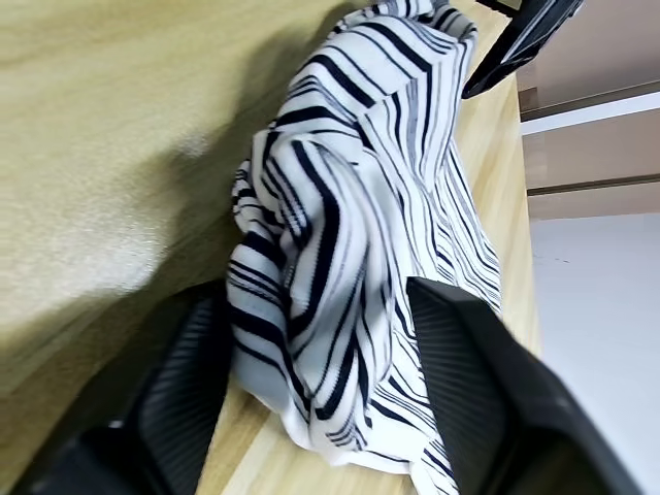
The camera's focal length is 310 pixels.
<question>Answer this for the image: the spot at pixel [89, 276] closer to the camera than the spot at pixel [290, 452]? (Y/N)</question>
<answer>Y</answer>
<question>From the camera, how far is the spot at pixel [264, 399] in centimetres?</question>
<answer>approx. 9 centimeters</answer>
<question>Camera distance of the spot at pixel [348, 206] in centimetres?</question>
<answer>approx. 8 centimeters</answer>
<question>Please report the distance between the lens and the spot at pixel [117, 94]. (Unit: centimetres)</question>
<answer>approx. 8 centimeters</answer>
